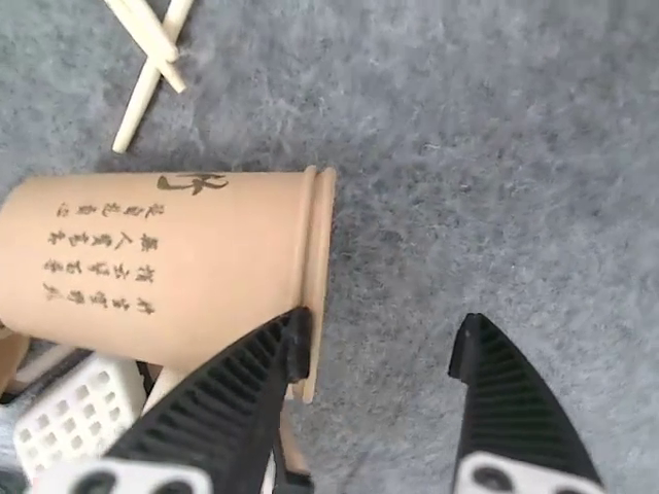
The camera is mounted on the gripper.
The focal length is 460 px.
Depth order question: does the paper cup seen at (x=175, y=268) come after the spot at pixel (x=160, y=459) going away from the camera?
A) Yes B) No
A
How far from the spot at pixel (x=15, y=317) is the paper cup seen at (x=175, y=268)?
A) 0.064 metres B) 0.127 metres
A
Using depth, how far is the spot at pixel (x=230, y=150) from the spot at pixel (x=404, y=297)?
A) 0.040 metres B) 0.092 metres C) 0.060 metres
B
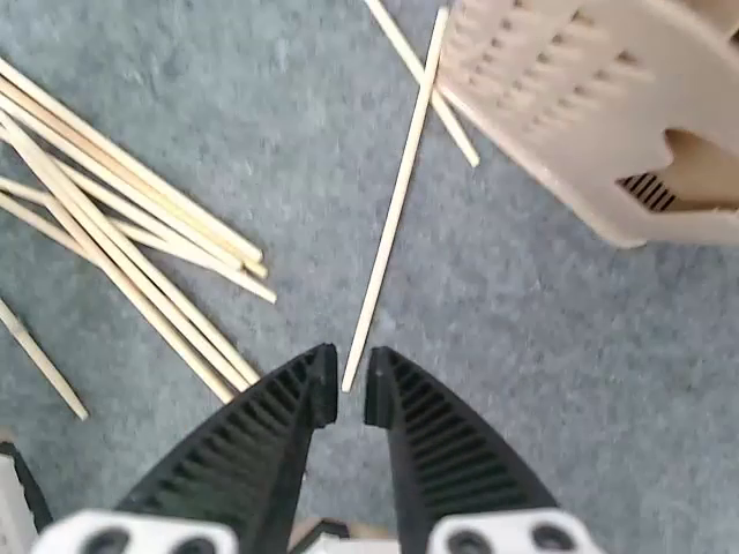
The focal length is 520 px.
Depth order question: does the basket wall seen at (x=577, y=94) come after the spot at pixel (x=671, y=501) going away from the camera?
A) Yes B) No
B
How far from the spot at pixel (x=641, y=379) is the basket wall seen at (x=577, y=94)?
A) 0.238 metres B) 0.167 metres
B
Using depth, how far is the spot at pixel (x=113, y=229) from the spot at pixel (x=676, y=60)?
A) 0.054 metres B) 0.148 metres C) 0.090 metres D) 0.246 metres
D
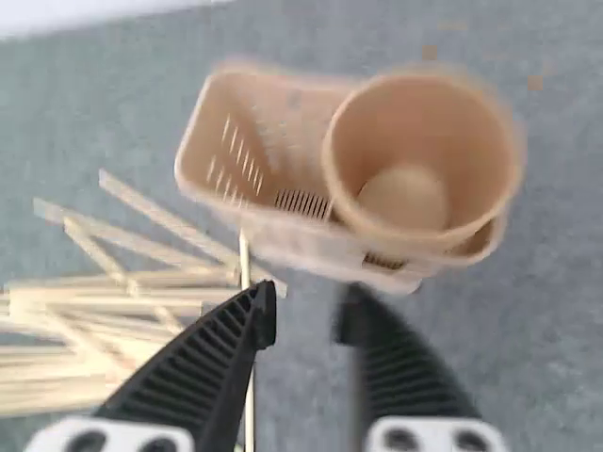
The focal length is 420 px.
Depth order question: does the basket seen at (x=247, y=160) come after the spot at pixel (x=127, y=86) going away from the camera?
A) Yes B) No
B
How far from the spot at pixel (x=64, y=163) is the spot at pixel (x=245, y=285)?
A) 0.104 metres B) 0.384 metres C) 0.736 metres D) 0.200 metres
D
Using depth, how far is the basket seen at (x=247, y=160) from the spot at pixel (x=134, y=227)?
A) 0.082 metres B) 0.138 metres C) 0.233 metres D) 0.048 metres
B
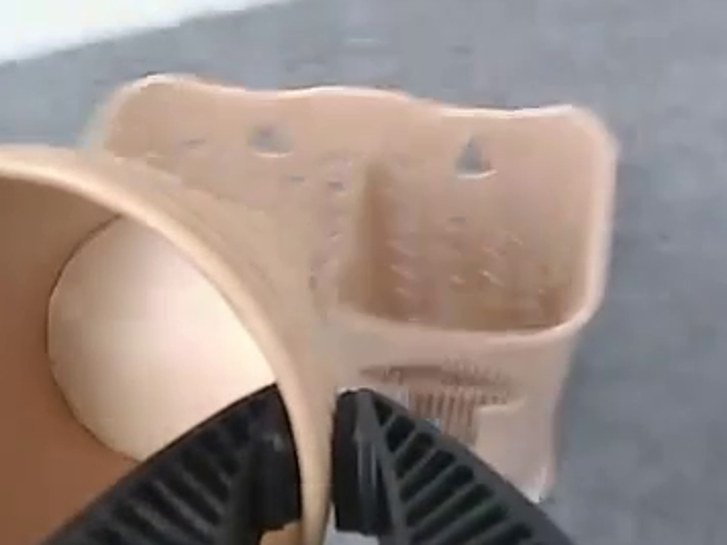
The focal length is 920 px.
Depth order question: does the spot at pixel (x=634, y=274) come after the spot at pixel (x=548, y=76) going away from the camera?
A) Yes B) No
B
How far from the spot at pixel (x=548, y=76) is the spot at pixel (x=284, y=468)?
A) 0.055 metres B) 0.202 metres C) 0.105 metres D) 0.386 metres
D
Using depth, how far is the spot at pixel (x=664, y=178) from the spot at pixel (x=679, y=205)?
0.016 metres
